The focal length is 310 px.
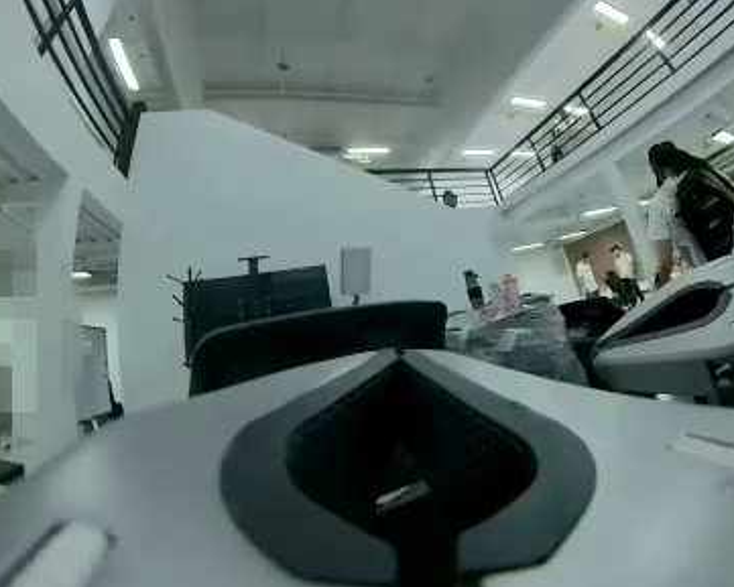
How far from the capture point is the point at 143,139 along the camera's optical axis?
2.487m

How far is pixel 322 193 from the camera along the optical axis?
9.630ft

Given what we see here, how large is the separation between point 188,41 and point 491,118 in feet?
22.718

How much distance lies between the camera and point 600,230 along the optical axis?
631.9cm

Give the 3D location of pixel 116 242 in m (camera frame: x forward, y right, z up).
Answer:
(2.361, -2.234, 0.308)

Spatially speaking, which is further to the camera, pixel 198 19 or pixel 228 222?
pixel 198 19

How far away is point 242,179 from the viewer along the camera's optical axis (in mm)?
2729

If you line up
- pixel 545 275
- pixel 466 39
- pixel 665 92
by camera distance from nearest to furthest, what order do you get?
pixel 665 92 → pixel 466 39 → pixel 545 275

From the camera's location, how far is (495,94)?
562.7cm

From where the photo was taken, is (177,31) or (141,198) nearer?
(141,198)

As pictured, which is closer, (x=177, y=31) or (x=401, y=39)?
(x=177, y=31)

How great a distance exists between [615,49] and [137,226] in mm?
9059

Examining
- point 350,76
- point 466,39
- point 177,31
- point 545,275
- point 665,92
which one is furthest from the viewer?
point 545,275

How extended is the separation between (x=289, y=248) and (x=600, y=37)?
731.8 cm

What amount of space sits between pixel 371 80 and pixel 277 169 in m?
4.043

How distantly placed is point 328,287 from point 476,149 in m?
7.553

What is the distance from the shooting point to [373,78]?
16.969 feet

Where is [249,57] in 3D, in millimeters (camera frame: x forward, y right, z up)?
(4296, -2299, 4080)

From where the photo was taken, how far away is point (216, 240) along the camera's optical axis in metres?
2.602

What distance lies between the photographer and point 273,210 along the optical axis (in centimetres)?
277.5

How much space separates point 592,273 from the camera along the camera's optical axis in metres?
6.623

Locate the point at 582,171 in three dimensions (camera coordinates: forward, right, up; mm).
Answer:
(3532, 3136, 1604)

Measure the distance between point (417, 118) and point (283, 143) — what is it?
5.033m
